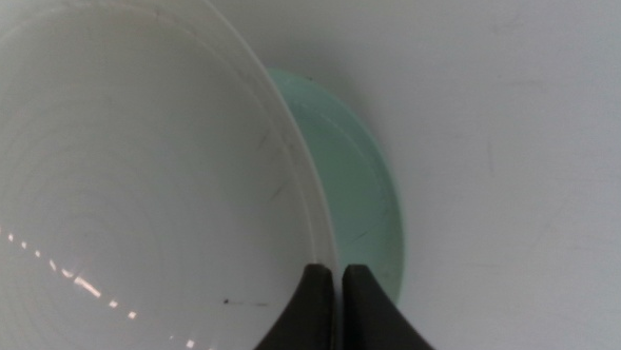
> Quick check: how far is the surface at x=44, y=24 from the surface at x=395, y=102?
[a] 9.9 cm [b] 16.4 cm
[b] 16.4 cm
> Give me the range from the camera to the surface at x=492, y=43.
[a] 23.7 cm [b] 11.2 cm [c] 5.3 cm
[a] 23.7 cm
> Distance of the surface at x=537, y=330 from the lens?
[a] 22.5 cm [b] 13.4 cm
[a] 22.5 cm
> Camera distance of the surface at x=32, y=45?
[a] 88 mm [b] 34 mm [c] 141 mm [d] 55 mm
[c] 141 mm
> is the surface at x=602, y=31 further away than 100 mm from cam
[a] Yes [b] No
[a] Yes
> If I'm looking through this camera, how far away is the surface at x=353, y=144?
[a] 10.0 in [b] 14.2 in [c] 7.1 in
[a] 10.0 in
